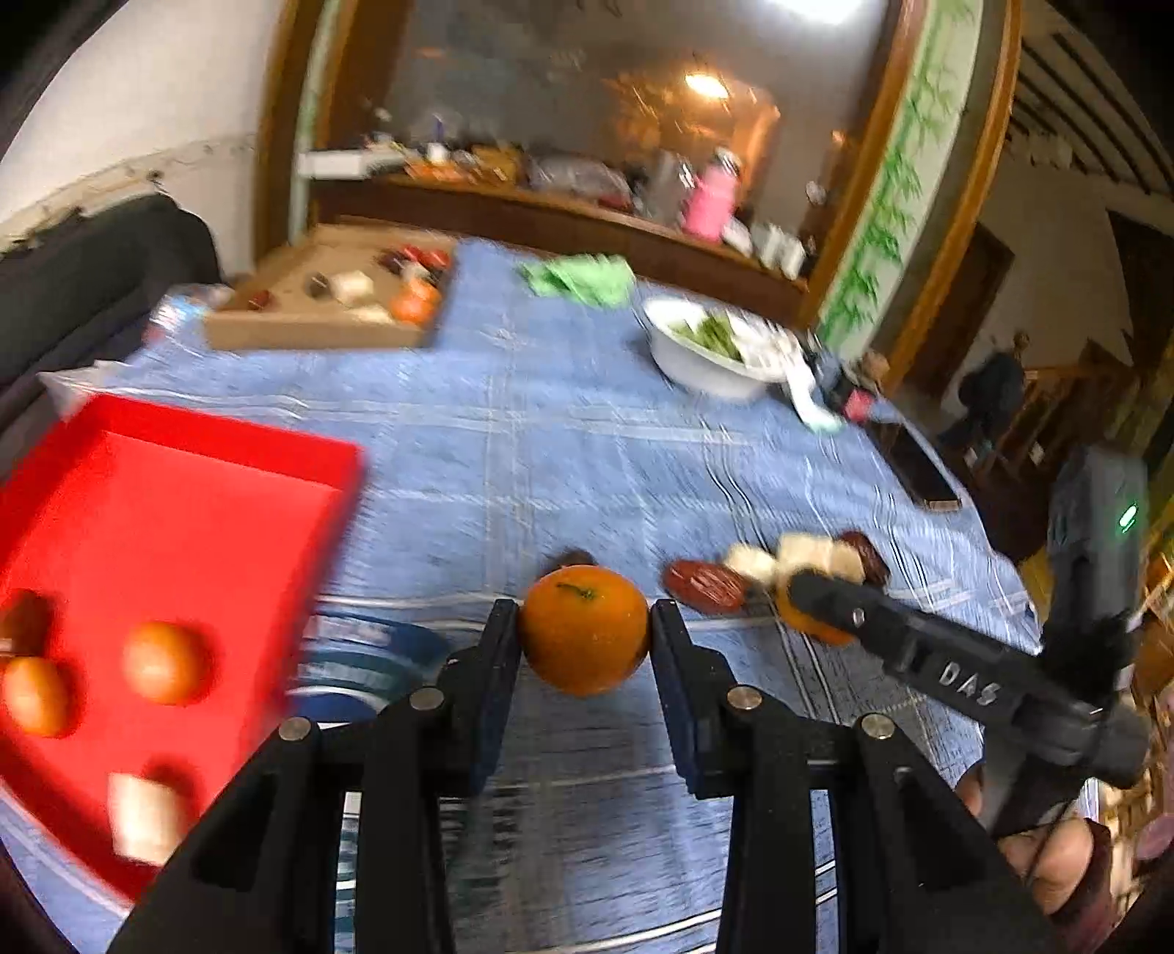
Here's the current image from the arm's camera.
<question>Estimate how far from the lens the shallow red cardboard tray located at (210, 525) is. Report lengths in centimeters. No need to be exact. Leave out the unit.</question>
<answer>17</answer>
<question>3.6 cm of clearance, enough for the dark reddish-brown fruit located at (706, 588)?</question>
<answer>Yes.</answer>
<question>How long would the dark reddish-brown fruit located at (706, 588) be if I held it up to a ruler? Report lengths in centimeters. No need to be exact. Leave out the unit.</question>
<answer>4</answer>
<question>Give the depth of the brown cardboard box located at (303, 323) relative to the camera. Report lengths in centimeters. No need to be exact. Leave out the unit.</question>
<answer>28</answer>
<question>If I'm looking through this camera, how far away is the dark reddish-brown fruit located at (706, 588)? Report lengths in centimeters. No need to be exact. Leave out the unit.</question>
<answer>22</answer>
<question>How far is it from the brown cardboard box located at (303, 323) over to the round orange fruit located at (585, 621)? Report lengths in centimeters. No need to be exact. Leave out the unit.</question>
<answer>32</answer>
